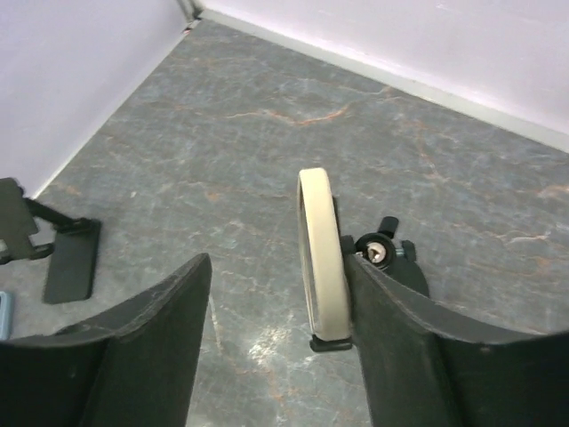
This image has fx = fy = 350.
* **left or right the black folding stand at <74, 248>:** Left
